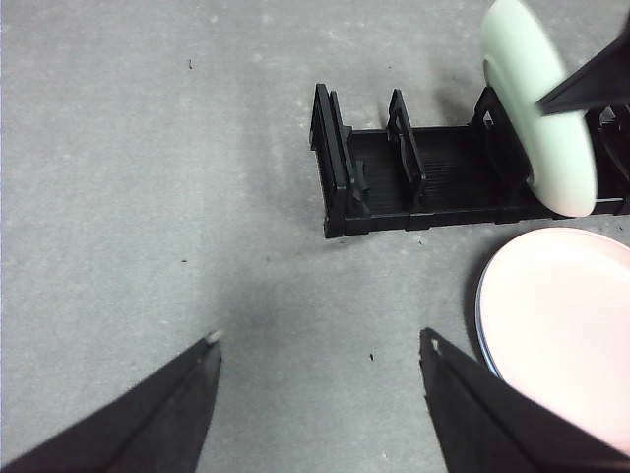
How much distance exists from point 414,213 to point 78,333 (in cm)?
29.7

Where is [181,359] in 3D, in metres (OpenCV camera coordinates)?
(-0.033, 0.028, 0.104)

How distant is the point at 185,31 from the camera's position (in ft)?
1.745

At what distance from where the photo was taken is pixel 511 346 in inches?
14.72

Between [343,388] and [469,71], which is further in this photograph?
[469,71]

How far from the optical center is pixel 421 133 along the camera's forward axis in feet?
1.531

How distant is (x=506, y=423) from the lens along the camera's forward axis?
0.252 ft

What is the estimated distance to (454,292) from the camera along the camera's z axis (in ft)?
1.312

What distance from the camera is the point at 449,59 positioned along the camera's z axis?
1.821 feet

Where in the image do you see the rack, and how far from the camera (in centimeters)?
[412,186], 39.0 centimeters

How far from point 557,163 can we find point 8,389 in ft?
1.417

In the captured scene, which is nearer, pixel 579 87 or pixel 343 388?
pixel 579 87

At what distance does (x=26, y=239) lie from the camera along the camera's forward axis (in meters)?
0.383

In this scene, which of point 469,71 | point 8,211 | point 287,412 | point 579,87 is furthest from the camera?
point 469,71

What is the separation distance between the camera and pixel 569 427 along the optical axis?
76 mm

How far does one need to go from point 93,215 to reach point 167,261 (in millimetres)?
83

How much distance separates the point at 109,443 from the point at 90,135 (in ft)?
1.443

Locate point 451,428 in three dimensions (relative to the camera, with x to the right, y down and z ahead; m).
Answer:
(0.028, 0.042, 0.099)

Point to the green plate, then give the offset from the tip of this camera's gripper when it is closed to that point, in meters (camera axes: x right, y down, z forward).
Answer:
(536, 117), offset (0.152, -0.115, 0.199)
